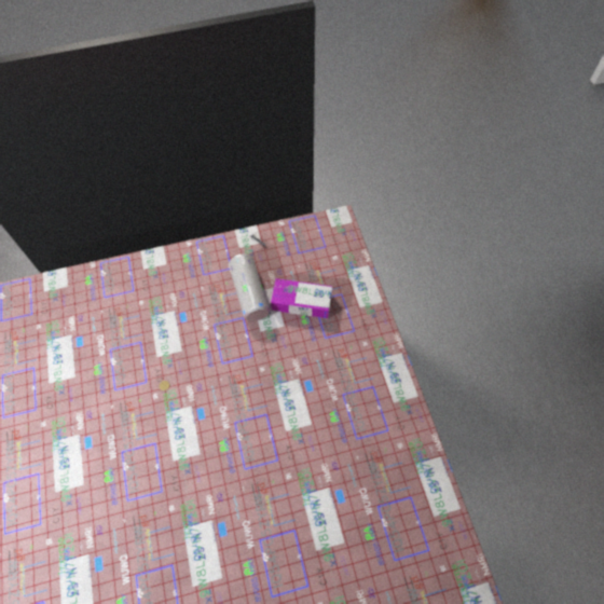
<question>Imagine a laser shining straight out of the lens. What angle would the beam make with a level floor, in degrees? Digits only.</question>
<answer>62</answer>
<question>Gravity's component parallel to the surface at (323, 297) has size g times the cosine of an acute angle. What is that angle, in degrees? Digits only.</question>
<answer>90</answer>
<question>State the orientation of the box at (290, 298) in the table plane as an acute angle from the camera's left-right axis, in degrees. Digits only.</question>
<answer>9</answer>
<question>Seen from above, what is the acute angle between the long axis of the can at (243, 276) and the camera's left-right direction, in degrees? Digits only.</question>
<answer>73</answer>
